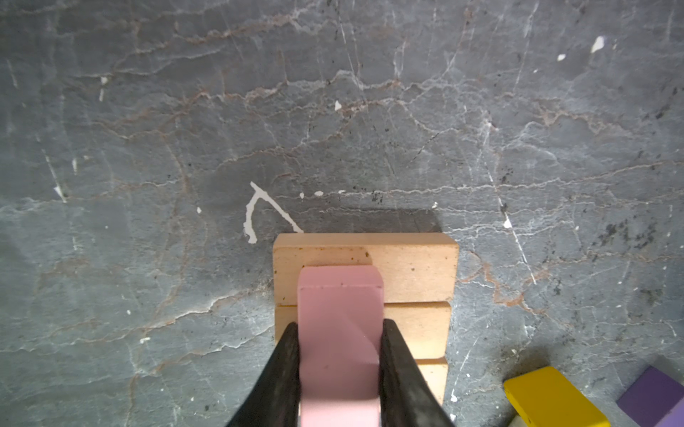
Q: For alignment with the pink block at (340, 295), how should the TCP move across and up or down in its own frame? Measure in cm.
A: 0.0 cm to the right and 2.5 cm up
